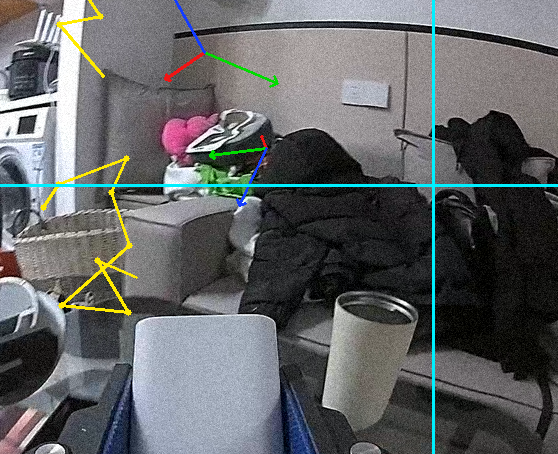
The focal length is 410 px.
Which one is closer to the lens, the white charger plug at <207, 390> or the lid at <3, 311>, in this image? the white charger plug
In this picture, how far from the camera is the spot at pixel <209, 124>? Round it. 149 cm
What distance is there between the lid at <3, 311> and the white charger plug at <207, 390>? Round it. 10 cm
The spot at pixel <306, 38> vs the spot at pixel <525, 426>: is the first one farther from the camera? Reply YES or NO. YES
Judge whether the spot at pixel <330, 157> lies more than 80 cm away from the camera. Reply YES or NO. YES
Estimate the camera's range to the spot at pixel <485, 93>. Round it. 124 cm
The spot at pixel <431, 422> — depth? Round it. 42 cm
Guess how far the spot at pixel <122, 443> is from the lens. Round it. 9 cm
